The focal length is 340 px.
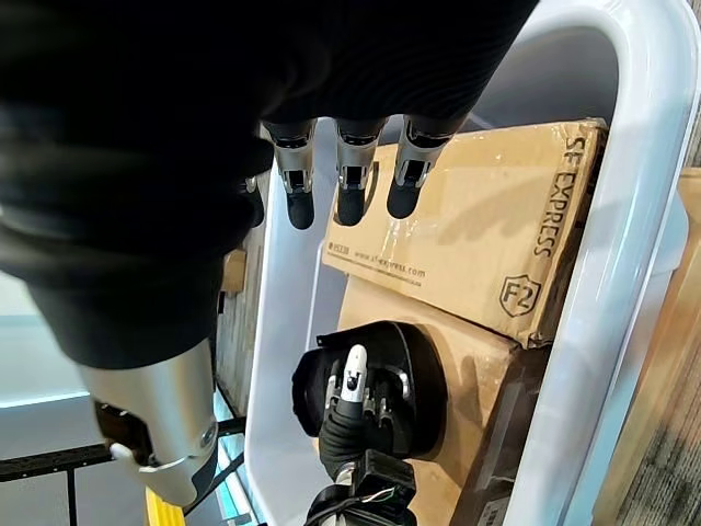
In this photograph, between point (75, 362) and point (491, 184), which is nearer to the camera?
point (75, 362)

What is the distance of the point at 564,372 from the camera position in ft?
0.58

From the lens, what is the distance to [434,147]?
0.13 m

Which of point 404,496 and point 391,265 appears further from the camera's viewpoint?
point 391,265

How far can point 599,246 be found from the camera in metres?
0.16

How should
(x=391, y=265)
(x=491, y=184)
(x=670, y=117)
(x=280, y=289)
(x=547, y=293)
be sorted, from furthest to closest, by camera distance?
(x=280, y=289), (x=391, y=265), (x=491, y=184), (x=547, y=293), (x=670, y=117)

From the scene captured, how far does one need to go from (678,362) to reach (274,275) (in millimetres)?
577

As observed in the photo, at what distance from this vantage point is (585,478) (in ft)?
0.64

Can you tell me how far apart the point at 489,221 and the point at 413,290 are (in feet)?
0.30

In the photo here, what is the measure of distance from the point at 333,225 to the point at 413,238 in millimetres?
129

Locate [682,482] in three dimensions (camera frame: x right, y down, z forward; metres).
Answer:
(0.584, 0.339, 0.562)

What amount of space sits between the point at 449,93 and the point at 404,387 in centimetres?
29.5

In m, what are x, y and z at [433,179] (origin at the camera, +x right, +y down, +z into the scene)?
(0.085, -0.086, 0.294)

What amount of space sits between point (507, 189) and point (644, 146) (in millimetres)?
95

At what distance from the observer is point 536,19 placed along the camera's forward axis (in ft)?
0.61

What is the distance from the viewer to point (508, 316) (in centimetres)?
24.4

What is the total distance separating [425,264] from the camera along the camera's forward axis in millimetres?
304

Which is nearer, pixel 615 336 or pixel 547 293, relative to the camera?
pixel 615 336

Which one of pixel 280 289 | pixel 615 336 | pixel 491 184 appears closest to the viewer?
pixel 615 336

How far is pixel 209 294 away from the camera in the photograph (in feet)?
0.21

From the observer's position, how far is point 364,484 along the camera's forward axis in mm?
261

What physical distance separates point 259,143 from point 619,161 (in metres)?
0.17

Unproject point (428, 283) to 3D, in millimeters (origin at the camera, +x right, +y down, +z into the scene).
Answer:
(83, 3, 301)
